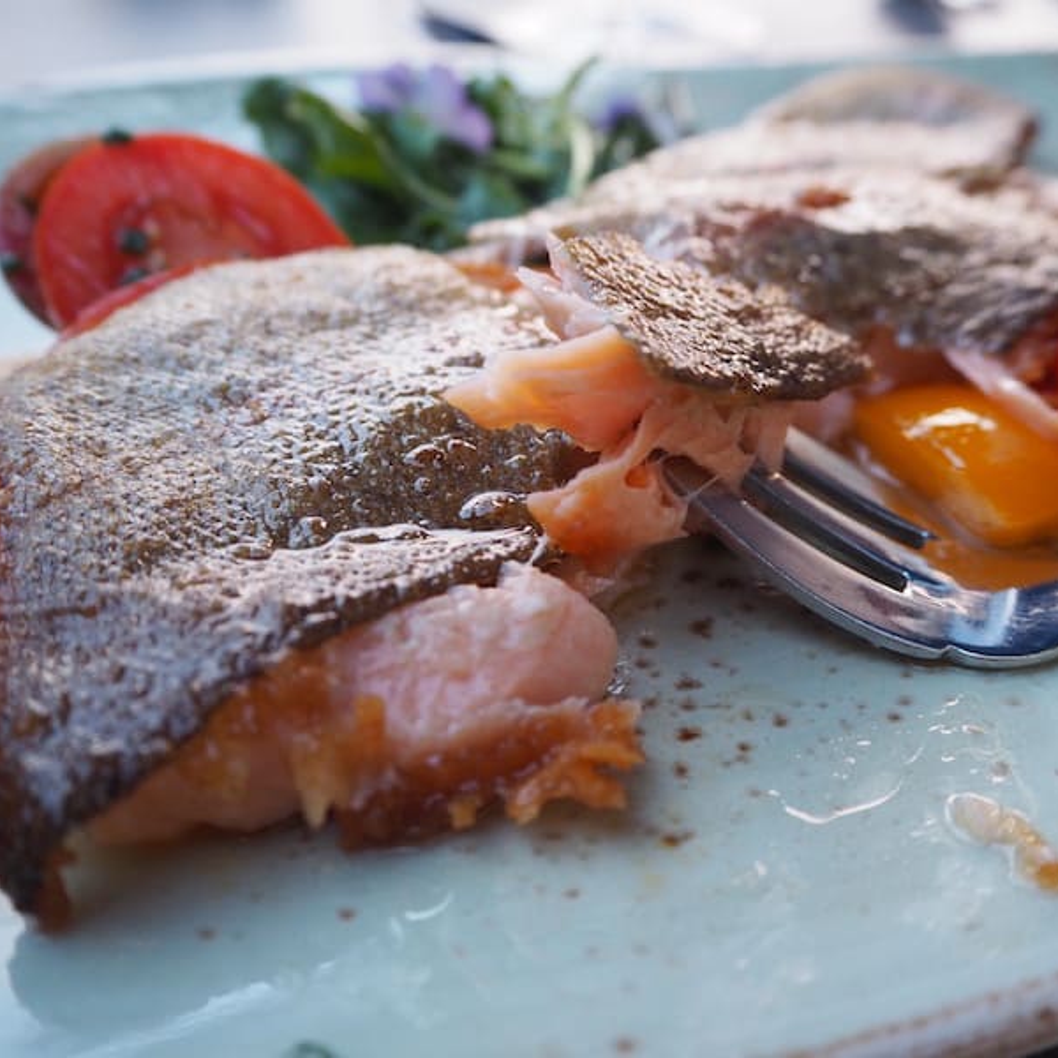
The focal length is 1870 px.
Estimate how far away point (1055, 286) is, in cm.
28.7
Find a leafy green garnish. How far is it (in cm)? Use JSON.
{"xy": [438, 150], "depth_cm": 39.2}
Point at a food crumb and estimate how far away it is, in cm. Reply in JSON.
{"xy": [1011, 838], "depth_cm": 20.9}
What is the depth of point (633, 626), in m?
0.243
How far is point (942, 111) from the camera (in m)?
0.377
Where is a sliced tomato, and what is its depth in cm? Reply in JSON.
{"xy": [164, 216], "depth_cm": 31.6}
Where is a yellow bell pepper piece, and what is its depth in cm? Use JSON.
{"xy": [977, 462], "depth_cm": 25.9}
